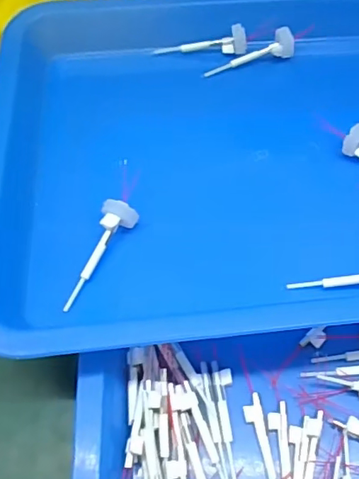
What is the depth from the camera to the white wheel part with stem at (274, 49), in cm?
37.1
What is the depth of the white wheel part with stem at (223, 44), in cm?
37.5
